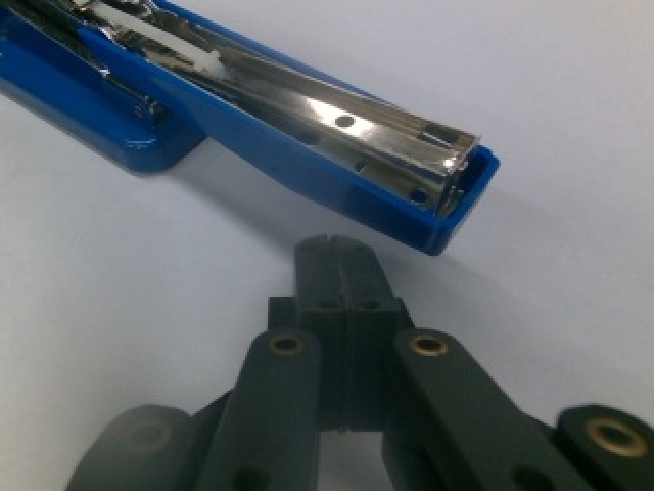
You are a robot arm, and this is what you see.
depth from camera for the bright metal channel at (338, 113)
(in centimetres) about 9.8 cm
Which would the camera see as farther away: the point at (466, 375) or the point at (293, 136)? the point at (293, 136)
What distance is the point at (634, 377) from the camera at in centimetres? about 11.0 cm
Is the point at (446, 97) farther from the camera than the point at (133, 160), or is it the other way around? the point at (446, 97)
please estimate depth for the point at (638, 256)
(in centimetres) about 12.8 cm
Does the gap between the lens and the point at (632, 240) exceed 20 cm? nope
